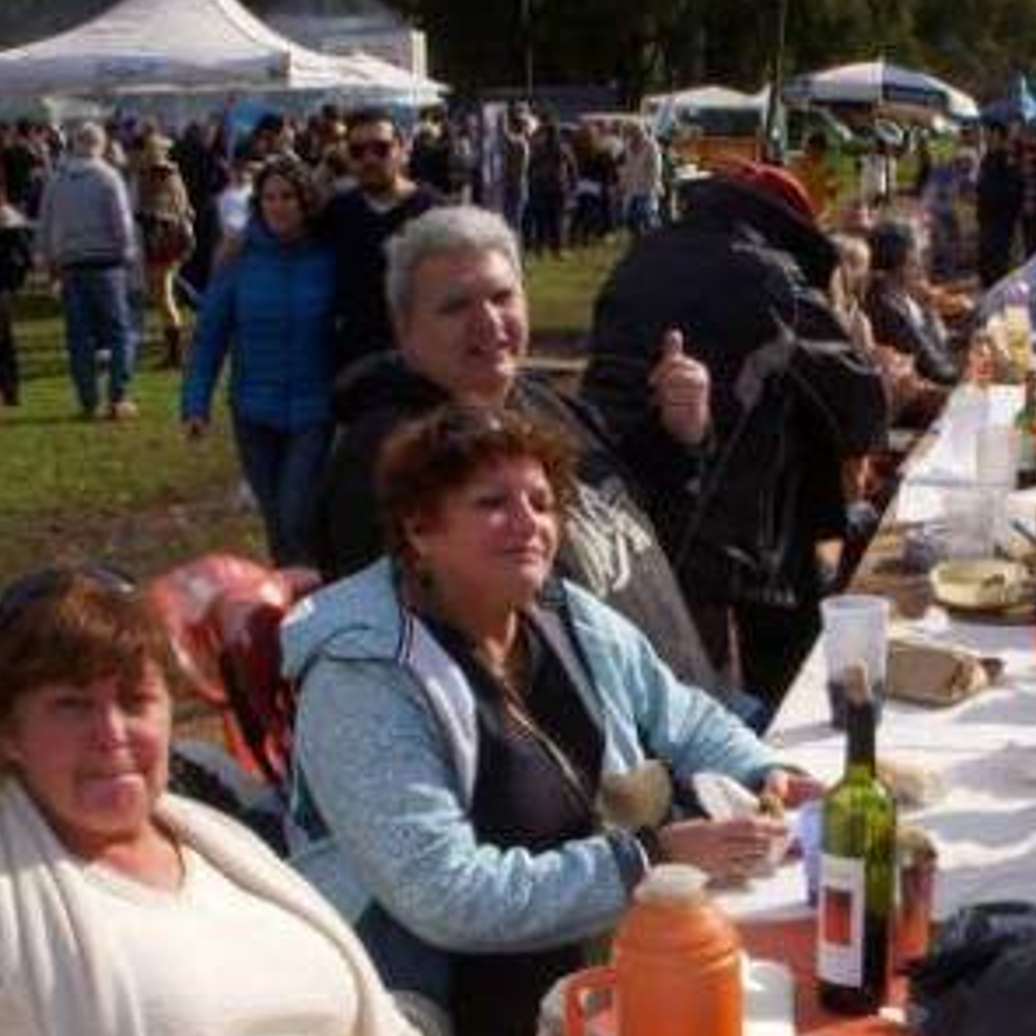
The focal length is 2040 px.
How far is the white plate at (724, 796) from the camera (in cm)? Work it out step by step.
Opposite edges: (694, 797), (757, 797)
True size ≈ 8.5 cm
Apparent size = 757 - 694 = 63 px
Depth = focal length × true size / apparent size = 2040 × 8.5 / 63 = 275.2 cm
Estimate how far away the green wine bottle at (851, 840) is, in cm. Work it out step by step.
Opposite edges: (866, 677), (848, 1014)
True size ≈ 37.7 cm
Apparent size = √((866 - 848)² + (1014 - 677)²) = 337 px
Depth = focal length × true size / apparent size = 2040 × 37.7 / 337 = 228.2 cm
